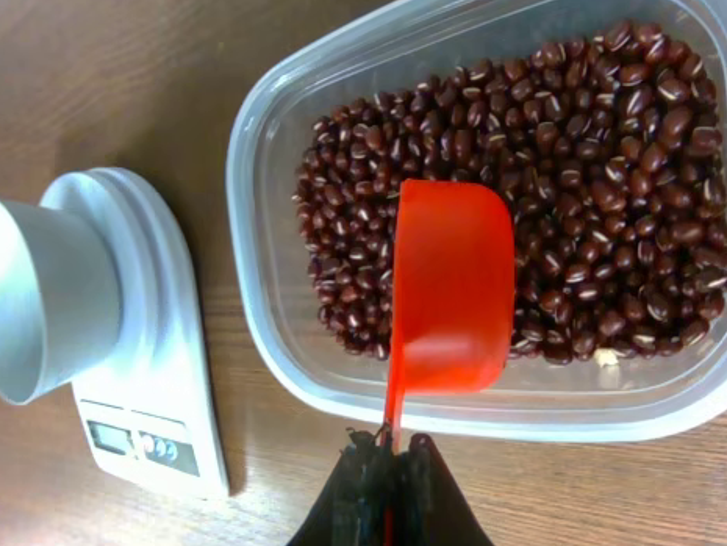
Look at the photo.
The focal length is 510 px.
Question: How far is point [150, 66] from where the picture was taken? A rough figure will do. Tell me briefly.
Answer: The z-distance from the camera to point [150, 66] is 34 centimeters.

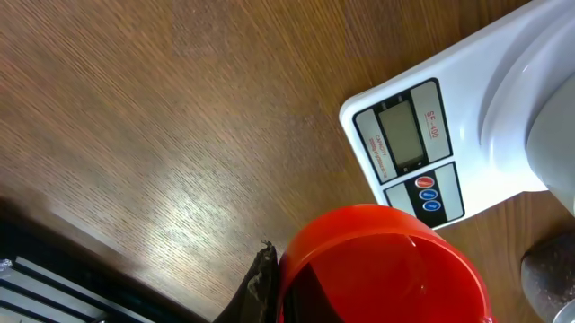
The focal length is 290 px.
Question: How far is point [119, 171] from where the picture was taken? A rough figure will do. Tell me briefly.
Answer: The z-distance from the camera to point [119, 171] is 20 centimeters.

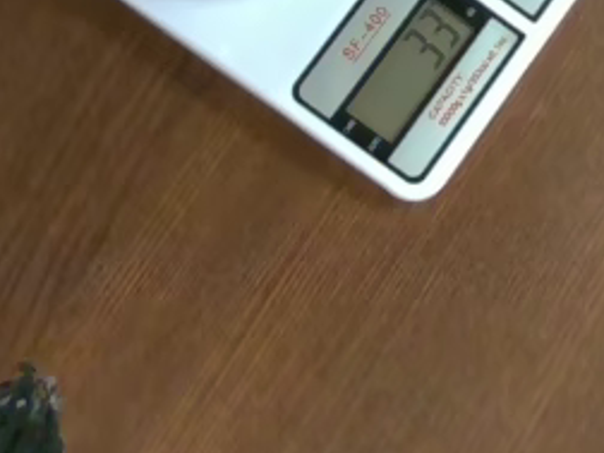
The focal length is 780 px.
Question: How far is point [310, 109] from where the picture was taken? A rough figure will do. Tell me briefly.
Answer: The z-distance from the camera to point [310, 109] is 27 centimeters.

